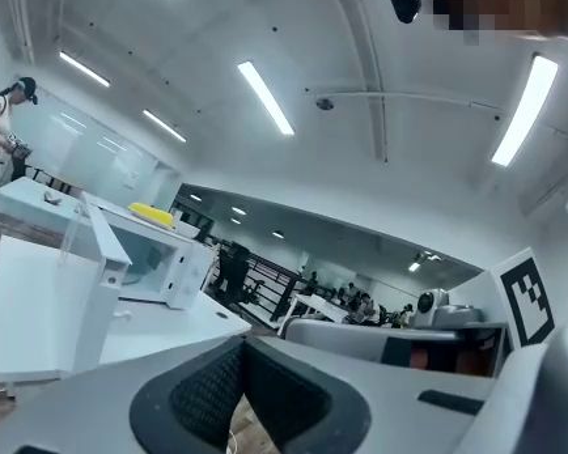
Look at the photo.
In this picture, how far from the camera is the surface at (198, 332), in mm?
542
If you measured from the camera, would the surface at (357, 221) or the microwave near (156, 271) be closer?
microwave near (156, 271)
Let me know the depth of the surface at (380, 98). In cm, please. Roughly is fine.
221
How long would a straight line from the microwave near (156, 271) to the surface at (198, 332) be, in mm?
267
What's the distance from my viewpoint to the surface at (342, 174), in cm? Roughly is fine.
357
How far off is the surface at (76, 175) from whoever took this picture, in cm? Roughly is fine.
300
